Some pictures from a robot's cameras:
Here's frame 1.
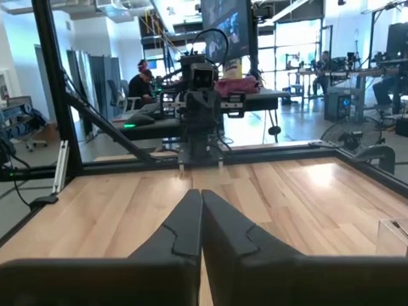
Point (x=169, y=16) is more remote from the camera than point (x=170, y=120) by 3.3 m.
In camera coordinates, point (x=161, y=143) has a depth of 1.0 m.
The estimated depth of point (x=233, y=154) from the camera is 0.8 m.
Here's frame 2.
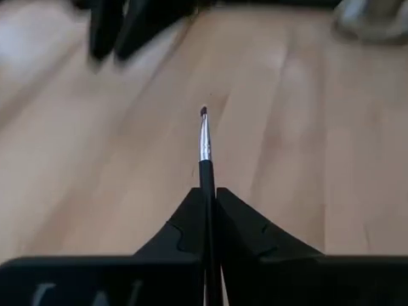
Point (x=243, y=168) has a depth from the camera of 0.2 m.
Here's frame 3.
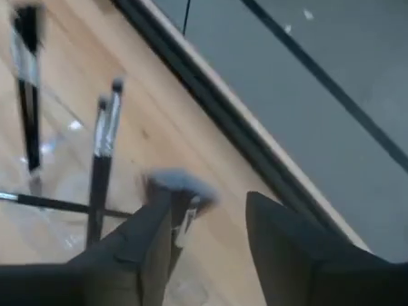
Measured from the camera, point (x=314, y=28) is 1.6 m away.
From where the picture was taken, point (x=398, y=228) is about 1.4 m away.
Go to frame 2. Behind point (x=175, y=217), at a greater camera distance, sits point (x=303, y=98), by 0.2 m.
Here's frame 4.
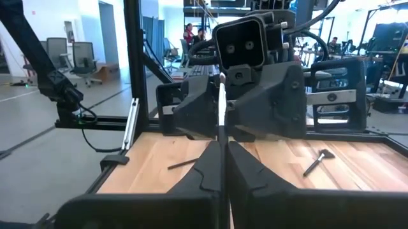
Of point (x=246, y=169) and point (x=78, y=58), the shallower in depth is point (x=246, y=169).
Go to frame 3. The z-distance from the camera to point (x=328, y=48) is 1.6 m.
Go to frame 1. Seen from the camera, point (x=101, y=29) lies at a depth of 4.4 m.
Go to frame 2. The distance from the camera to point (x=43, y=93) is 0.3 m.
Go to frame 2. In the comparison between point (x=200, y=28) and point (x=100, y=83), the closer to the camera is point (x=100, y=83).
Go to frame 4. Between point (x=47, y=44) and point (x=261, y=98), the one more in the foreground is point (x=261, y=98).
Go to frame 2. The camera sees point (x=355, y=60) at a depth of 0.3 m.
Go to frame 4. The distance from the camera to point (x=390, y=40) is 3.5 m.
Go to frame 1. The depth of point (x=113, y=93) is 4.3 m.
